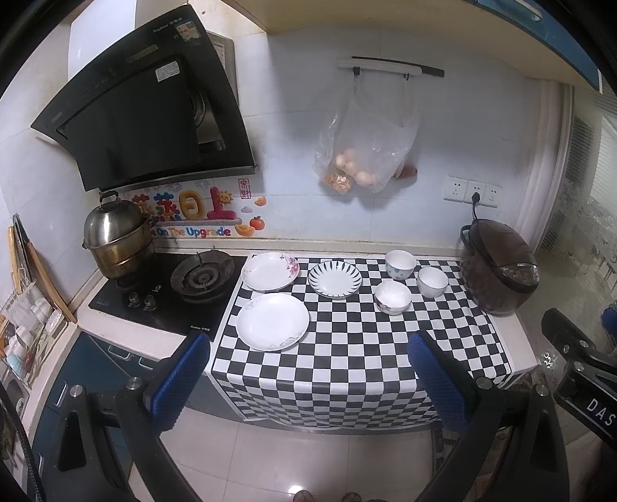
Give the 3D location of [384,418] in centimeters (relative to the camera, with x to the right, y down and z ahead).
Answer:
(24.6, 53.4, 60.1)

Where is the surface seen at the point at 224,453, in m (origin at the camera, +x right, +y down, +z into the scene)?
(-0.440, 1.053, 0.859)

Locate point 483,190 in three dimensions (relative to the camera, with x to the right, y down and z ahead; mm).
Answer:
(675, -240, 723)

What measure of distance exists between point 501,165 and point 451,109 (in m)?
0.303

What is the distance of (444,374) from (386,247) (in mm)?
884

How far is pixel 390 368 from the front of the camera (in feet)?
1.769

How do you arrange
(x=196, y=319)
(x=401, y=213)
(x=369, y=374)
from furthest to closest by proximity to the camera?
1. (x=401, y=213)
2. (x=196, y=319)
3. (x=369, y=374)

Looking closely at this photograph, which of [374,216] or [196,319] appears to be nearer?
[196,319]

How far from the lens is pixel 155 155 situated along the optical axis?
0.573 meters

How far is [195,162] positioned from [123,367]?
0.957 metres

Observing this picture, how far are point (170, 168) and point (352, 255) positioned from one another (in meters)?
0.726

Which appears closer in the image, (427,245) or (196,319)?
(196,319)

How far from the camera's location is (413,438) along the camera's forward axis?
89.3 cm

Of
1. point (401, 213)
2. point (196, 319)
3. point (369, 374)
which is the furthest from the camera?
point (401, 213)

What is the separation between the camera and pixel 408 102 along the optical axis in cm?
58.2

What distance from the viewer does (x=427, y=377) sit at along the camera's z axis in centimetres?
9.4

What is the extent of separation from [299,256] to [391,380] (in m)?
0.583

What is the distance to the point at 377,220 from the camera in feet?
2.869

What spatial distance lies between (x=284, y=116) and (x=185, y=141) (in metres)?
0.327

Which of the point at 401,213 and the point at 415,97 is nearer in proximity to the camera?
the point at 415,97

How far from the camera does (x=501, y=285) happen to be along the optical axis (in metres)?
0.539

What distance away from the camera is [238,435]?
0.958 metres

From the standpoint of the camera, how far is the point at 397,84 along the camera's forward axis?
1.859ft
